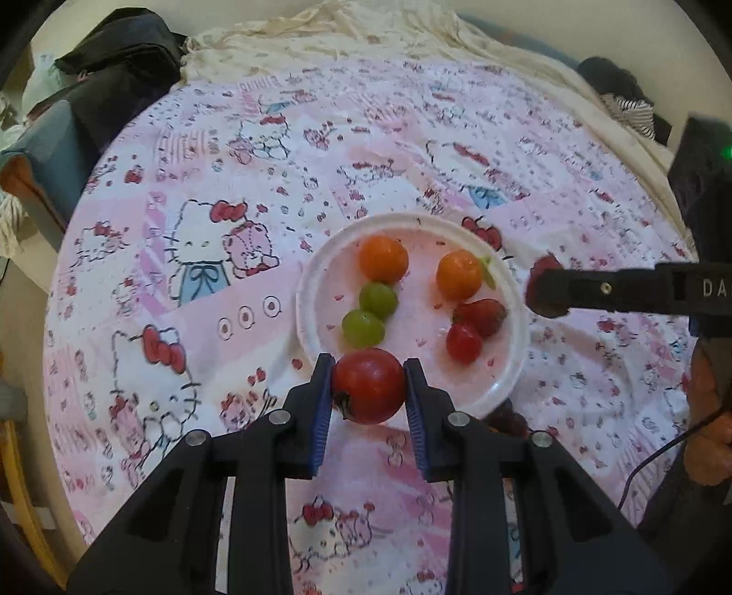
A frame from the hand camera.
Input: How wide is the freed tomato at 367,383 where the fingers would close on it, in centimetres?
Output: 2.9 centimetres
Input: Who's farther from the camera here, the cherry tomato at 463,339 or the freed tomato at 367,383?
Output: The cherry tomato lies farther out.
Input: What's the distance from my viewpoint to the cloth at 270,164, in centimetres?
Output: Maybe 30.4 centimetres.
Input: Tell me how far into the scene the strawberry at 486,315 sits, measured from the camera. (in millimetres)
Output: Maybe 216 millimetres.
